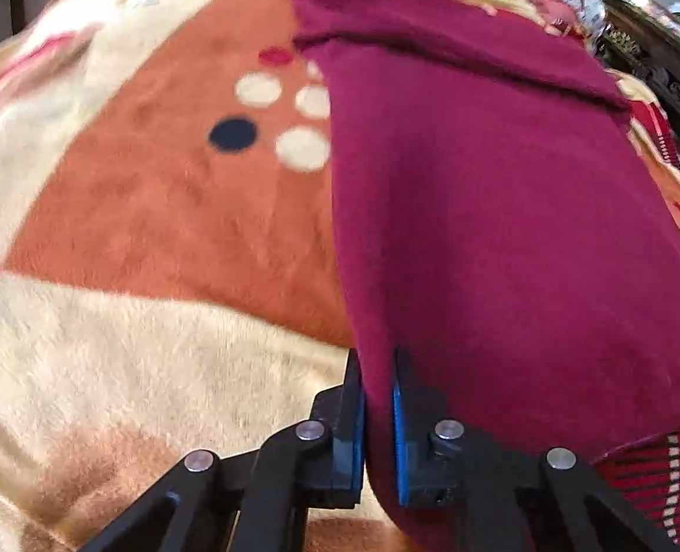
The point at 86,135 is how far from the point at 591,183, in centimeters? 34.1 centimeters
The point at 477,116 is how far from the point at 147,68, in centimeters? 23.9 centimeters
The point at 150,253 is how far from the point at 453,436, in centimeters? 13.6 centimeters
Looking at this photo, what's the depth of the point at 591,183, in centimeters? 21.8 centimeters
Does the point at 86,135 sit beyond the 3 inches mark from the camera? Yes
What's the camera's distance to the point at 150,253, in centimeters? 14.2 centimeters
